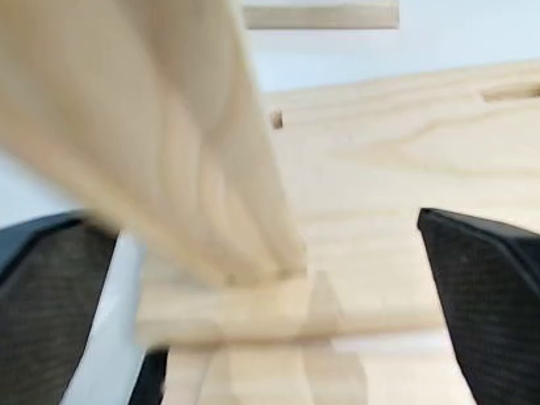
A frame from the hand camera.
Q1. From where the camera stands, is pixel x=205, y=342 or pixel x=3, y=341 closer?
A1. pixel x=3, y=341

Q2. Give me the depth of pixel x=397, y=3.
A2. 0.272 m

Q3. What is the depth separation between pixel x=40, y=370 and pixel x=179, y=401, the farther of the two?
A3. 0.074 m

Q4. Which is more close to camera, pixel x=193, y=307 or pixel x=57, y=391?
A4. pixel x=57, y=391

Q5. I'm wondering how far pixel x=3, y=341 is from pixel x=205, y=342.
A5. 0.100 m

